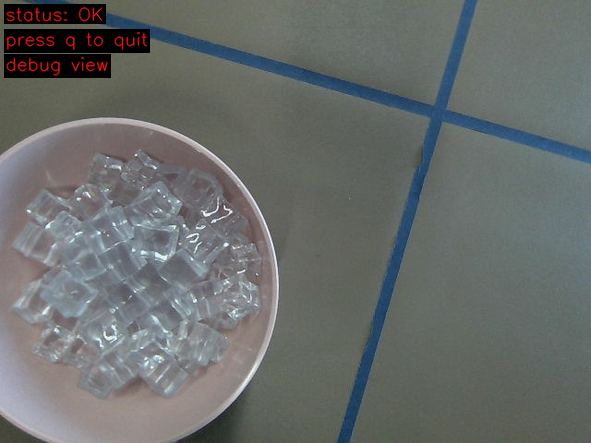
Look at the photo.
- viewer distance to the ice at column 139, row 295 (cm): 29.2
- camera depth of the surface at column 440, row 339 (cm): 35.5
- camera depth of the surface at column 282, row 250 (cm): 35.1
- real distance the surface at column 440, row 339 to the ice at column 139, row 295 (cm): 24.0
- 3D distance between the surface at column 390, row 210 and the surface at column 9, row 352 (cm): 29.6
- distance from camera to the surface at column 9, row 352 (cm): 28.9
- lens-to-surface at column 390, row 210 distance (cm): 35.1
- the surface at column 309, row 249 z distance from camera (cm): 35.1
